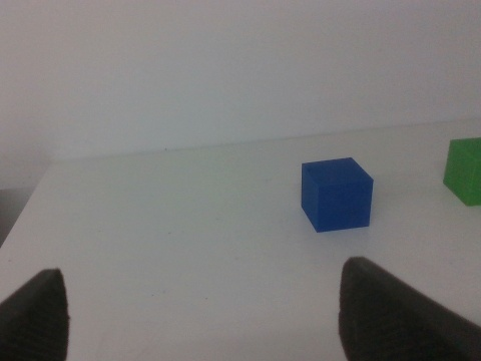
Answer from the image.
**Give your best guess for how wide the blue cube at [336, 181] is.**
69 millimeters

